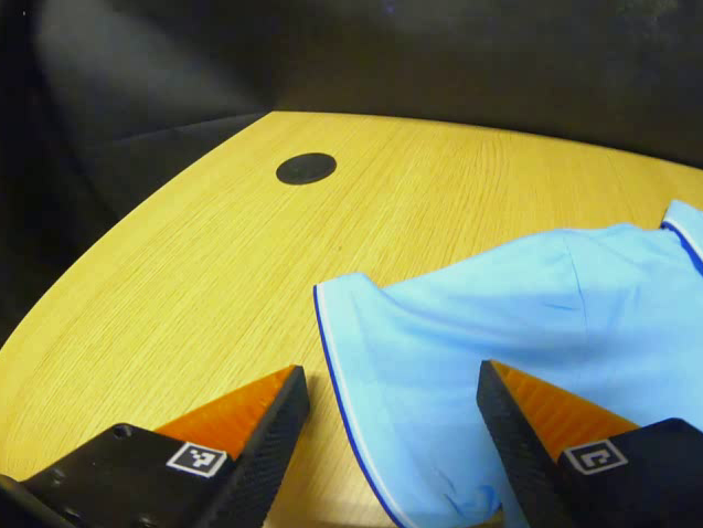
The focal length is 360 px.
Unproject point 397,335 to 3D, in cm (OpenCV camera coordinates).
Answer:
(2.1, 3.8, 15.9)

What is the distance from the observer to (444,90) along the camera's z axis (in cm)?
28.5

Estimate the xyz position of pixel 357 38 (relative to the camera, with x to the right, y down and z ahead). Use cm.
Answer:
(-0.2, -23.5, 26.4)

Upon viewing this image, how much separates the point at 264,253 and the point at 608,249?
8.27 inches

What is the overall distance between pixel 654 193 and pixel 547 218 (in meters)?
0.120

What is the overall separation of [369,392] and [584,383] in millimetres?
97

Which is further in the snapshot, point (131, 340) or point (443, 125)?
point (443, 125)

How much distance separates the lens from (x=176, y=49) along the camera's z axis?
0.315 metres

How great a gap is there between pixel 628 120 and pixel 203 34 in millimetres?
464

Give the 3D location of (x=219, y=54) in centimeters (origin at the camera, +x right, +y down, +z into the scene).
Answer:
(-16.3, -26.3, 31.8)

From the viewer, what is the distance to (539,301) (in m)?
0.159

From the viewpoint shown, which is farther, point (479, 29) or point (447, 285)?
point (479, 29)

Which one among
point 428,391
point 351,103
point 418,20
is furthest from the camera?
point 351,103

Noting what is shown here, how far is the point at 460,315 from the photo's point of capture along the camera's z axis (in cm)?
16.2

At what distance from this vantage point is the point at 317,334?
6.64 inches

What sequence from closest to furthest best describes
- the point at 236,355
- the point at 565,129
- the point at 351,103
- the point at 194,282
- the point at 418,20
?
the point at 236,355, the point at 194,282, the point at 418,20, the point at 565,129, the point at 351,103

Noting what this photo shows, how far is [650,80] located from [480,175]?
0.652 feet

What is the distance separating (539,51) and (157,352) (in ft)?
1.209

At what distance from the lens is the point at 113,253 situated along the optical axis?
0.770 feet

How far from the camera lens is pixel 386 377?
146mm

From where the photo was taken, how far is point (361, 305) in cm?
17.0

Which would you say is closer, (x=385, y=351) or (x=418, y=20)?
(x=385, y=351)

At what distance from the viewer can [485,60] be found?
0.241 meters
